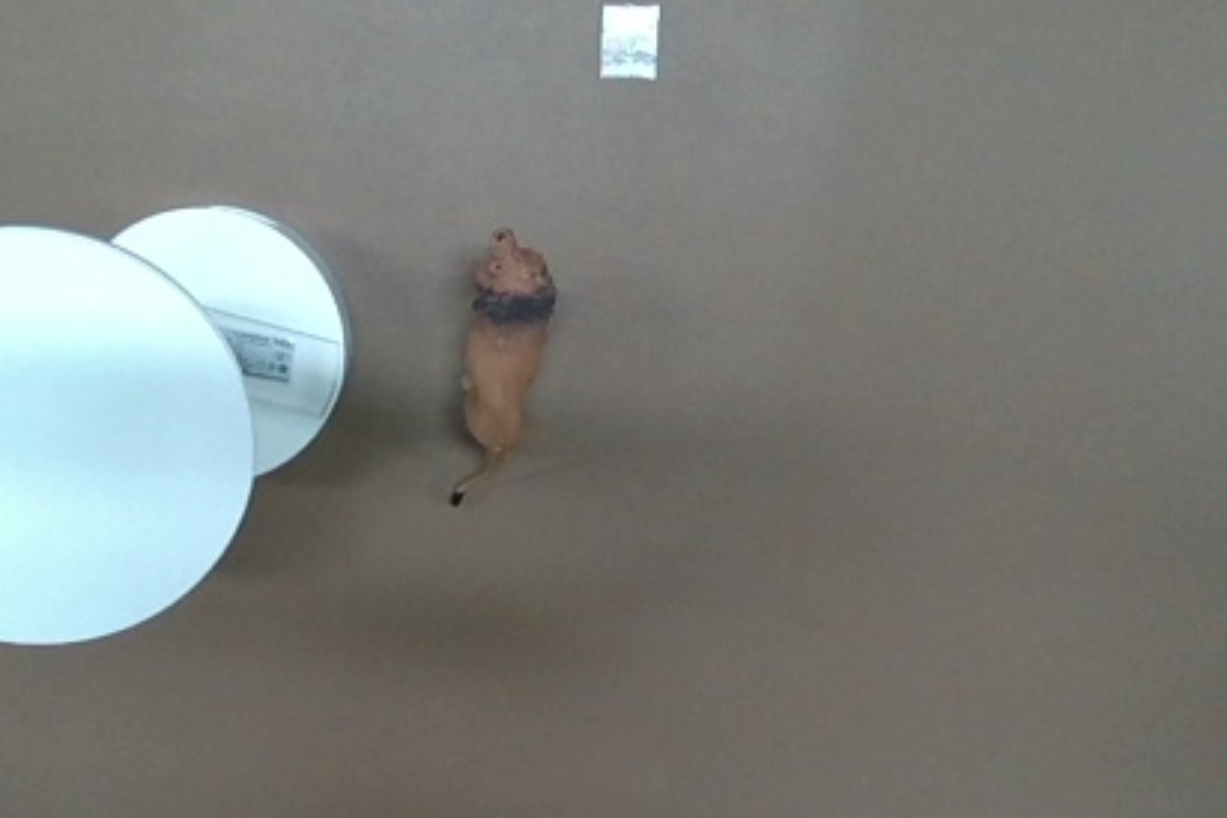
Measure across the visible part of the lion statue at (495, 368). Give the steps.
True span ≈ 3.1 cm
Endpoints: (463, 364), (537, 375)
Span in pixels = √((537 - 463)² + (375 - 364)²) = 75 px
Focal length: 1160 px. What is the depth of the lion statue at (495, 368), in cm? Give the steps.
Distance = focal length × true span / span in pixels = 1160 × 3.1 / 75 = 47.9 cm
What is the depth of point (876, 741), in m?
0.58
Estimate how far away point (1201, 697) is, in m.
0.57
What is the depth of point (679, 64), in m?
0.49
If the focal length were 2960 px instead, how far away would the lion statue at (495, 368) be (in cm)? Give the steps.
Distance = focal length × true span / span in pixels = 2960 × 3.1 / 75 = 122.3 cm
